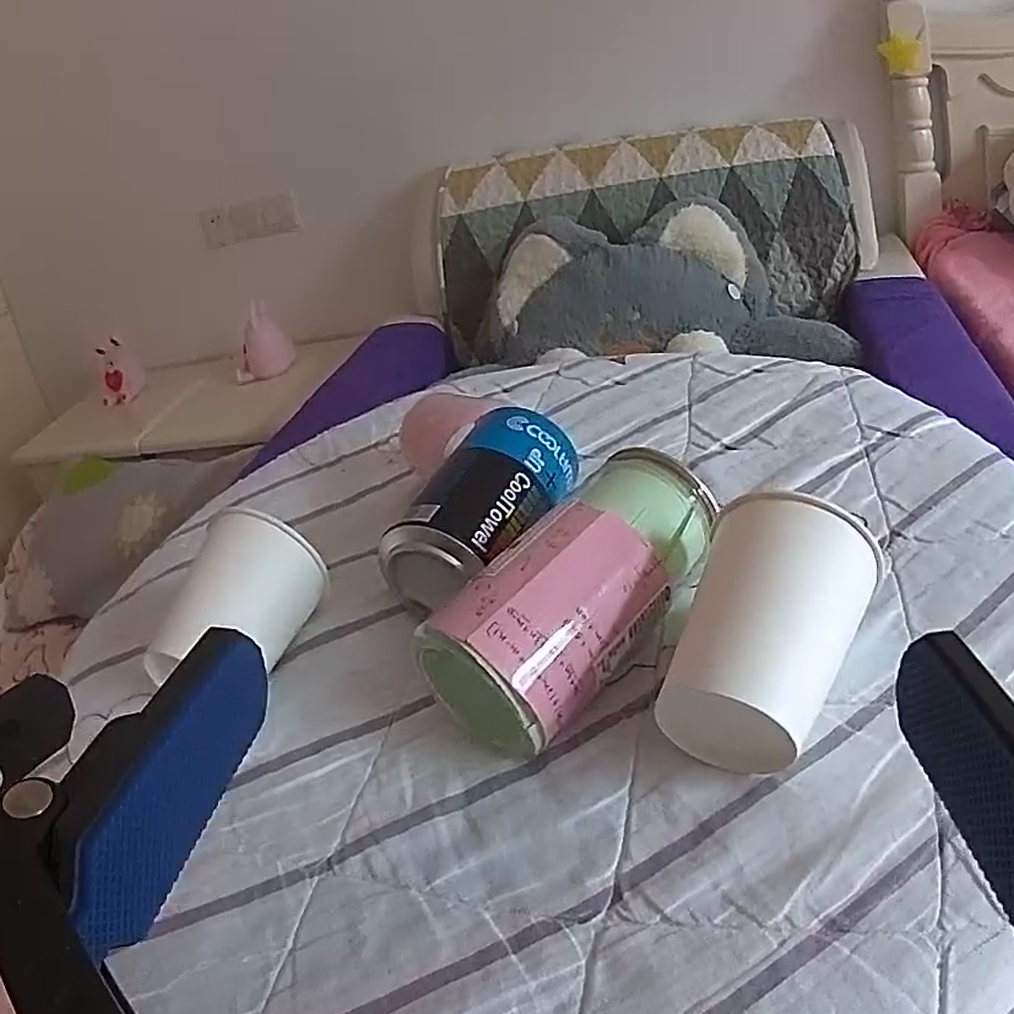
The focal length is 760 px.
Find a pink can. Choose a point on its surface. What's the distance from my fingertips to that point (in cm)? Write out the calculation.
Where the fingertips would meet: at (584, 634), depth ≈ 12.9 cm
Pink can: at (540, 632), depth ≈ 26.4 cm
Ahead = object depth − fingertip depth = 26.4 − 12.9 = 13.5 cm
Right of the fingertips ≈ -1.5 cm
Down from the fingertips ≈ 3.7 cm
Distance = √(ahead² + right² + down²) = √(13.5² + (-1.5)² + 3.7²) = 14.1 cm
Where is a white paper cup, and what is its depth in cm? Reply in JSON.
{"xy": [791, 576], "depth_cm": 25.2}
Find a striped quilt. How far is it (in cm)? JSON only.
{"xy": [423, 953], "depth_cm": 20.0}
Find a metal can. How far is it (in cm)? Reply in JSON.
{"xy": [513, 465], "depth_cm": 37.1}
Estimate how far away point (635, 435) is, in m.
0.481
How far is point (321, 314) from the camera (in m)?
1.527
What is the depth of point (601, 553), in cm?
29.1
